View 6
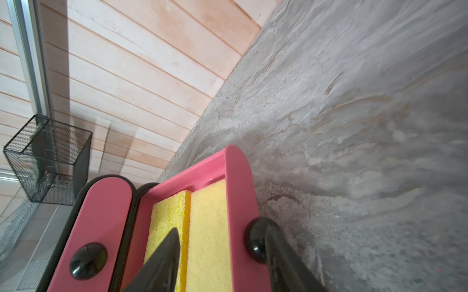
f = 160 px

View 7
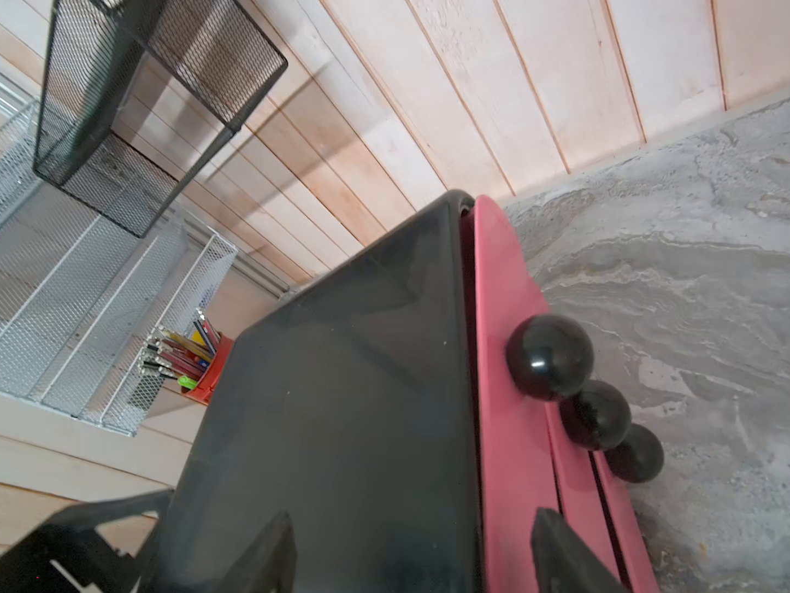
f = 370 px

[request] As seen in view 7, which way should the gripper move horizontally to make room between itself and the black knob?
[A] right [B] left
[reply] [B]
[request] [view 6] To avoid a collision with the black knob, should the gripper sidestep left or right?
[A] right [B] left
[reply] [A]
